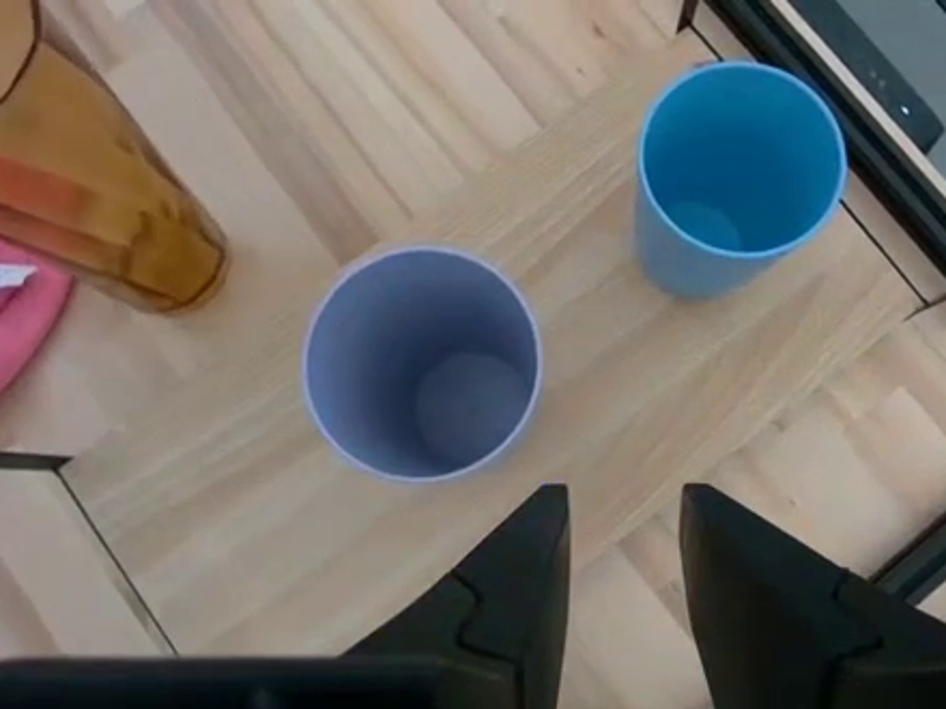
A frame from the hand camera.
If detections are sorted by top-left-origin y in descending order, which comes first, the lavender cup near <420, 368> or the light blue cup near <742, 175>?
the lavender cup
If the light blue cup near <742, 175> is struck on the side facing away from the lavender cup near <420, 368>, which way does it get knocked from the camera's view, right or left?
left
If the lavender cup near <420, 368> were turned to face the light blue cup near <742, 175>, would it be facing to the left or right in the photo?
right
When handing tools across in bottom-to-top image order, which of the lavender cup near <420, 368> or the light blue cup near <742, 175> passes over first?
the lavender cup
